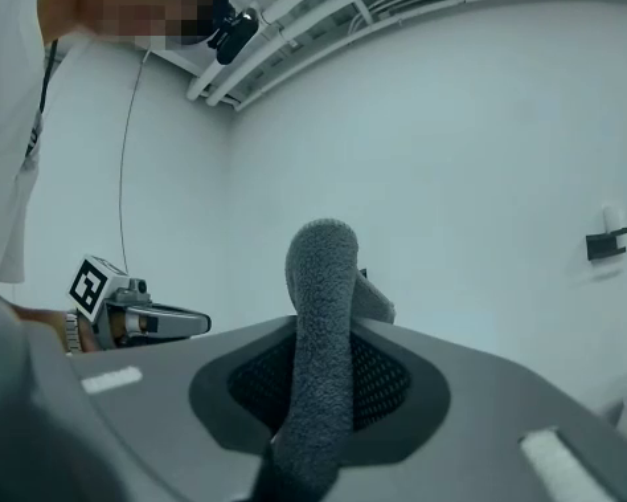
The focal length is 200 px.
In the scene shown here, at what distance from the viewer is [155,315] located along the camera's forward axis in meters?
0.19

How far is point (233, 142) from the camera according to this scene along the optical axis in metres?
1.60

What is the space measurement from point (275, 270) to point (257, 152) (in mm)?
903

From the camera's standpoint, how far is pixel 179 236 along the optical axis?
4.336 ft

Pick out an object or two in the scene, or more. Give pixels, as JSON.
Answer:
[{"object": "cloth", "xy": [320, 284]}]

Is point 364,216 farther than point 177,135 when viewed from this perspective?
No

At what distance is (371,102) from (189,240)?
1.53m

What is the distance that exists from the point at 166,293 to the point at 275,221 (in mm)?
917

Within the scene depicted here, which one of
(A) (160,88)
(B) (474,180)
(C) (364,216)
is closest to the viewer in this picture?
(B) (474,180)

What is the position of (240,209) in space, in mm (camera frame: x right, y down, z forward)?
(-574, -308, 1486)

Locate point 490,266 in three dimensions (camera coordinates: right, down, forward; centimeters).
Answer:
(68.1, 8.4, 61.7)

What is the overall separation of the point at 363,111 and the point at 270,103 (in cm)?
87.7

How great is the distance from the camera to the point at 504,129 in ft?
1.71

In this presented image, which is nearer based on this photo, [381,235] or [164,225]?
[381,235]

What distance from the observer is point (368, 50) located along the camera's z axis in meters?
0.85

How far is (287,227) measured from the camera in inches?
47.32

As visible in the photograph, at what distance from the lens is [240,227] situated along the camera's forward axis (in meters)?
1.48

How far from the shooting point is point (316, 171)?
1081 mm
